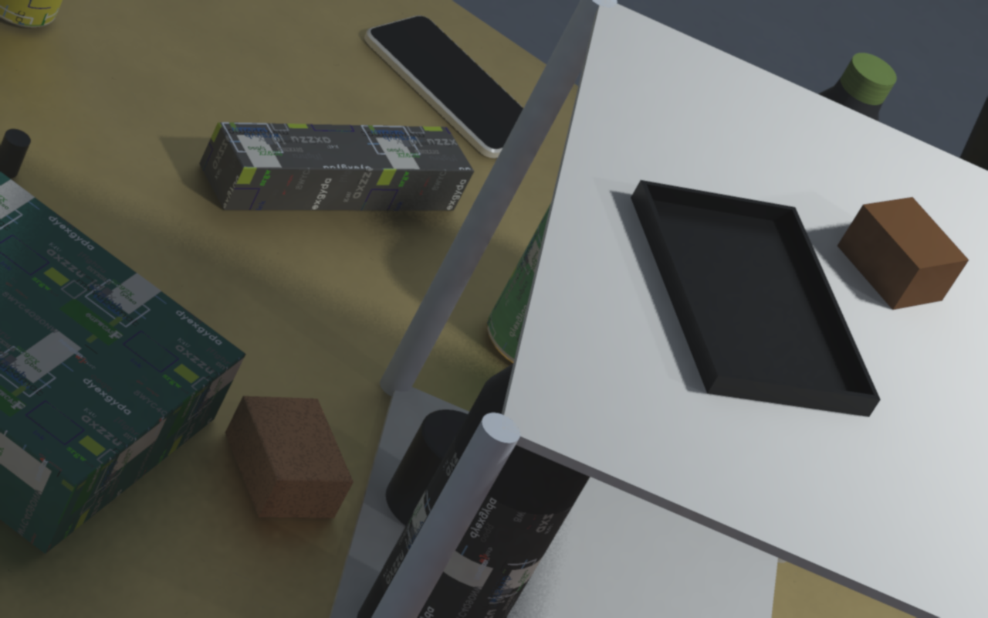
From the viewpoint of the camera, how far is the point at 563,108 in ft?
7.700

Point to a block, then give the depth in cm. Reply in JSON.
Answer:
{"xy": [902, 252], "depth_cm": 171.0}

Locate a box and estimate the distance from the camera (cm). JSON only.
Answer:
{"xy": [335, 167], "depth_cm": 211.0}

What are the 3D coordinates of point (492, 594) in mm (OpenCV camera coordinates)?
(-1, 160, 1780)

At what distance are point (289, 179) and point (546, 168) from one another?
0.252m

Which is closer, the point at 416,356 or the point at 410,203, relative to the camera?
the point at 416,356

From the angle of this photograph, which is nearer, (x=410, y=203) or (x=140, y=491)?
(x=140, y=491)

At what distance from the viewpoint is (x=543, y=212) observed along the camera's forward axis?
2.238 m

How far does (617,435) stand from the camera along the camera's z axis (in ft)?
5.058

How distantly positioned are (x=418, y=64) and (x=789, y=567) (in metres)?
0.486

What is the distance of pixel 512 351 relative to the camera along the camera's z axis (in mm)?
2085

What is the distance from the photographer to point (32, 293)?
1.862 meters

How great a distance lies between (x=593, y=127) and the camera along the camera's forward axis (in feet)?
5.692

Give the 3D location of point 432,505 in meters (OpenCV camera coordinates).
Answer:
(-0.034, 0.109, 1.770)

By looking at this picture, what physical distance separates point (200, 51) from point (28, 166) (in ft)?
0.702

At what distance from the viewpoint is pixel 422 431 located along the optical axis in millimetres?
1900

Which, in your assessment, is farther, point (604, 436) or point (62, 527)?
point (62, 527)

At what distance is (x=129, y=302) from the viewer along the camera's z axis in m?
1.891

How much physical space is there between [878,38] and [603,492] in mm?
2621
